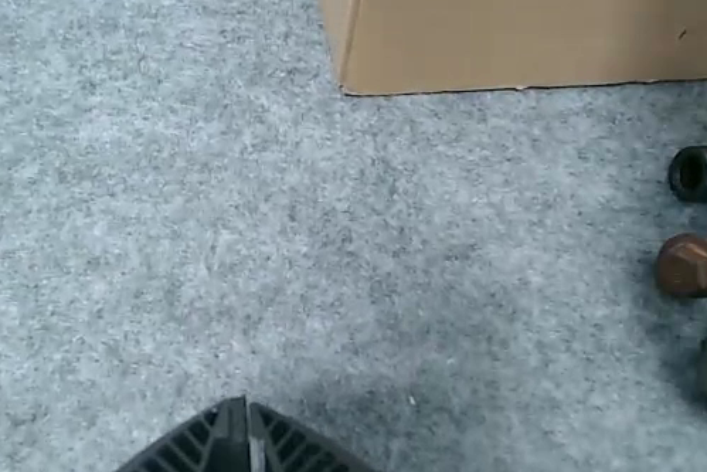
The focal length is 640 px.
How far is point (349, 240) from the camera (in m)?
0.203
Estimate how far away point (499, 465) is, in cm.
17.6
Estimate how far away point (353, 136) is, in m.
0.222
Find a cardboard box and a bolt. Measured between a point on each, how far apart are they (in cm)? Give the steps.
Cardboard box: pixel (410, 29), depth ≈ 20.4 cm
Bolt: pixel (693, 262), depth ≈ 19.0 cm
Gap across the image ≈ 11.1 cm
Depth gap = 20.4 − 19.0 = 1.4 cm
Total distance = √(gap across the image² + depth gap²) = √(11.1² + 1.4²) = 11.2 cm
